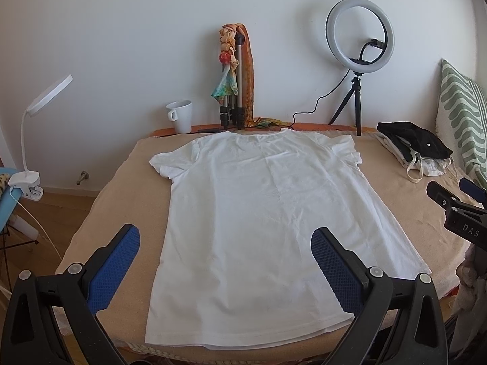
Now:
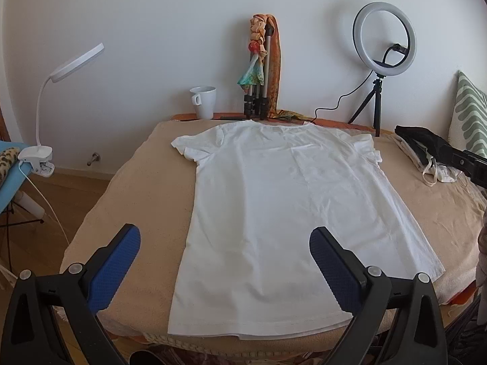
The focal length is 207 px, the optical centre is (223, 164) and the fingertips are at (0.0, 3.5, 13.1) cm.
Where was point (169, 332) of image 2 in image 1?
[146, 342]
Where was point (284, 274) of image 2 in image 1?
[250, 287]
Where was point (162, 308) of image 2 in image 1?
[139, 320]
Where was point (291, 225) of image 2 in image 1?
[260, 238]
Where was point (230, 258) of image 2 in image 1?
[198, 273]
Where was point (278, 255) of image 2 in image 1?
[245, 269]
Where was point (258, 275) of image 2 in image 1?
[224, 288]
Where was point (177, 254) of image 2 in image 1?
[152, 271]
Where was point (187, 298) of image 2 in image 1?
[160, 311]
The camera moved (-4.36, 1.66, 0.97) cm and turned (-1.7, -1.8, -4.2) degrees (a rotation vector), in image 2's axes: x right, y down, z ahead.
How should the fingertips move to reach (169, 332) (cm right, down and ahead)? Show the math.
In image 1: (146, 342)
Lens distortion: too large to triangulate
Depth by eye ≈ 15.8 cm
Right of the camera ≈ -5.6 cm
Down from the camera ≈ 17.7 cm
From the fingertips = (right, down, depth) − fingertips = (-5.6, 17.7, 15.8) − (0.0, 3.5, 13.1) = (-5.6, 14.2, 2.7) cm
Between the fingers? no
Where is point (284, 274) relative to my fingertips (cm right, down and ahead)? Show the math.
In image 1: (250, 287)
Lens distortion: too large to triangulate
Depth by eye ≈ 21.6 cm
Right of the camera ≈ 7.4 cm
Down from the camera ≈ 13.3 cm
From the fingertips = (right, down, depth) − fingertips = (7.4, 13.3, 21.6) − (0.0, 3.5, 13.1) = (7.4, 9.8, 8.5) cm
Between the fingers? no
